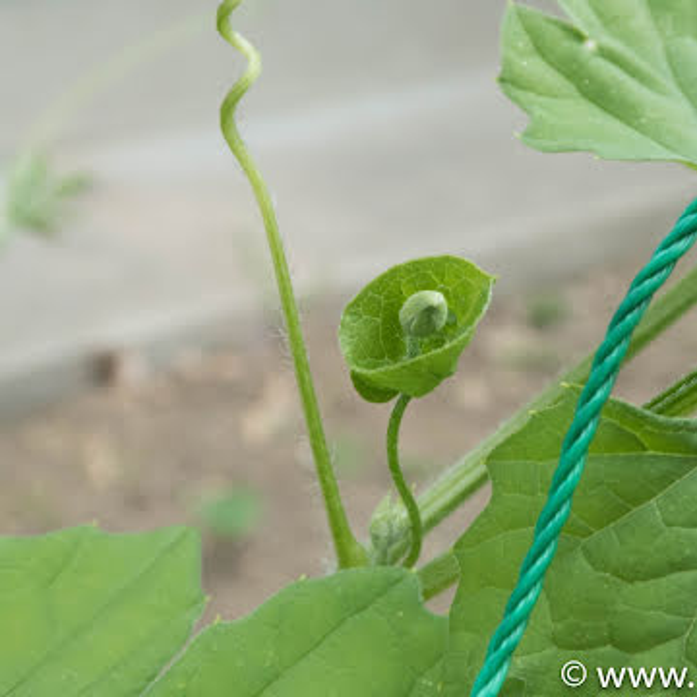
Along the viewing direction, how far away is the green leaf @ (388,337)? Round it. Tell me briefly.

Depth: 14 cm.

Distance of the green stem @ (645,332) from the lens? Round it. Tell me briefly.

Depth: 16 cm.

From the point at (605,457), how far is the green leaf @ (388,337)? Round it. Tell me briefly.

I get 2 cm.

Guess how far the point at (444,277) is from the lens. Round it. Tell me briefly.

Approximately 13 cm.

